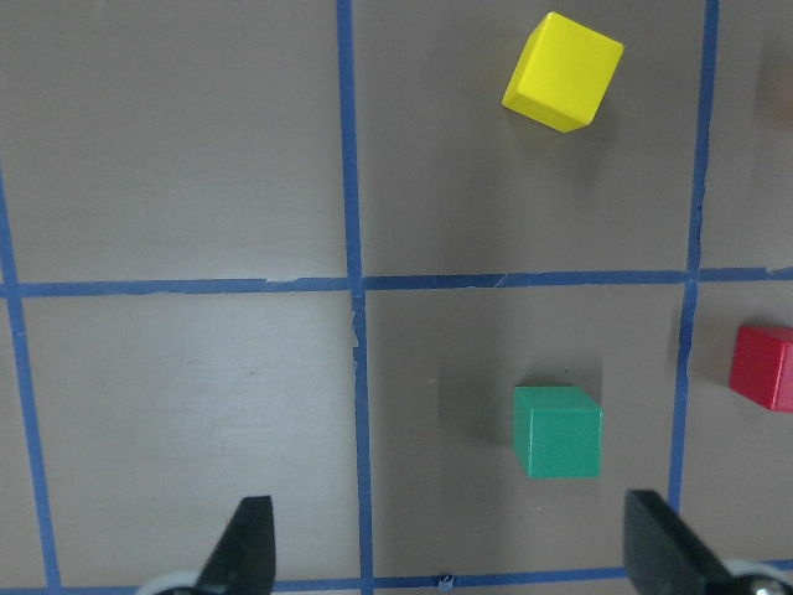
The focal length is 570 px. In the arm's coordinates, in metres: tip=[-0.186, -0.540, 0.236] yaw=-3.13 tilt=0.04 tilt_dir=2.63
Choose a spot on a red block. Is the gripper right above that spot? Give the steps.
Red block: at (761, 377)
Going straight down, the gripper lands at: (408, 333)
Gap right in the picture: about 0.242 m
Gap up in the picture: about -0.033 m
Picture right, in the arm's axes = (cos(yaw), sin(yaw)) = (cos(-3.13), sin(-3.13)) = (-1.000, -0.012)
Picture up, in the arm's axes = (-sin(yaw), cos(yaw)) = (0.012, -1.000)
Move = gap right * picture right + gap up * picture up = 0.242 * (-1.000, -0.012) + (-0.033) * (0.012, -1.000) = (-0.242, 0.030) m
Target = tip + move = (-0.186, -0.540) + (-0.242, 0.030) = (-0.428, -0.510) m
Length of the move = sqrt((-0.242)^2 + 0.030^2) = 0.244 m
Lined up (within 0.02 m)? 0.244 >= 0.02, so no
